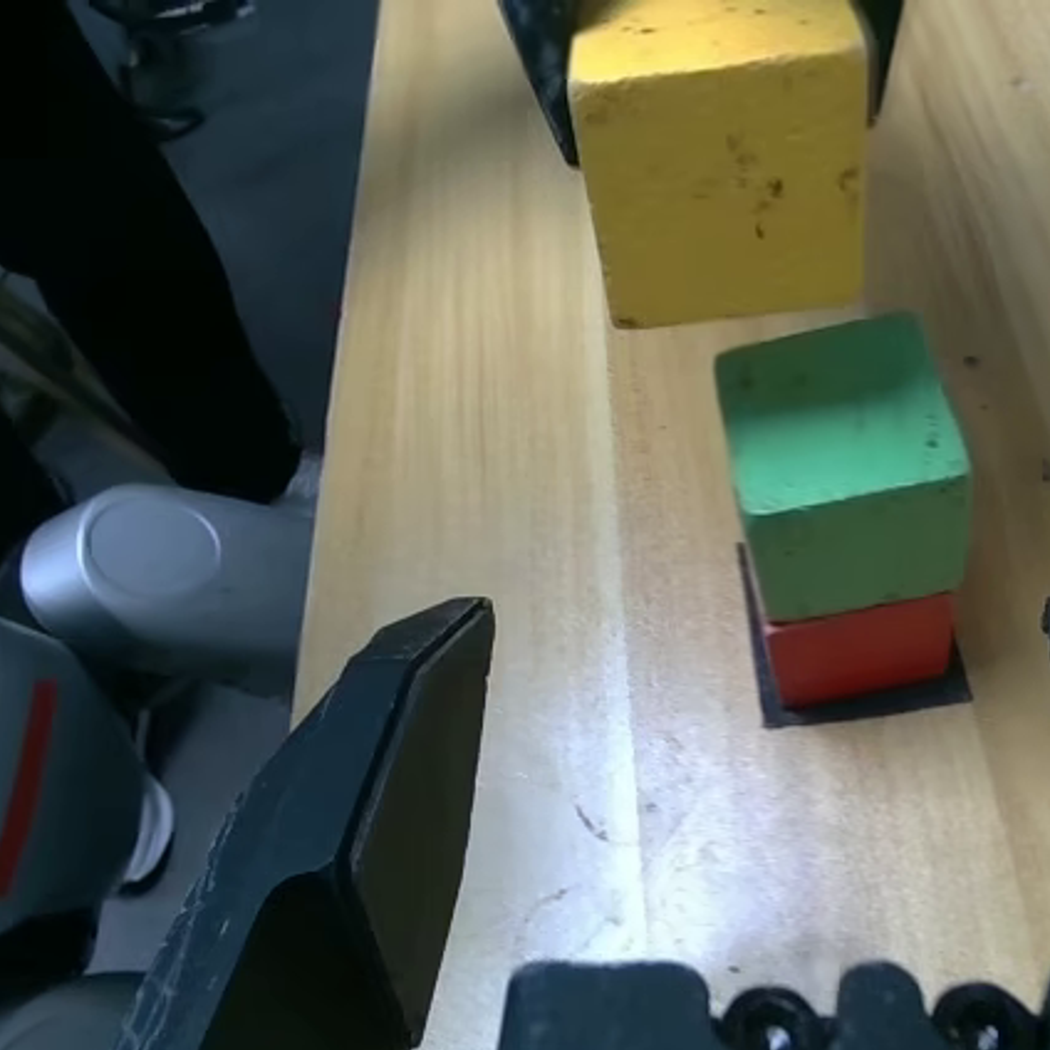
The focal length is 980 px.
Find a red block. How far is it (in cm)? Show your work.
Location: (863, 647)
Endpoints: (771, 667), (955, 637)
Span in the image = √((955 - 771)² + (667 - 637)²) = 186 px
Real span ≈ 4.0 cm
Depth = focal length · real span / span in the image = 980 · 4.0 / 186 = 21.1 cm
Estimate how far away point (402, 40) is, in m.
0.417
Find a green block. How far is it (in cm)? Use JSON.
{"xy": [843, 464], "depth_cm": 17.3}
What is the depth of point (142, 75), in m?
1.681
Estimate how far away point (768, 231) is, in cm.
14.8
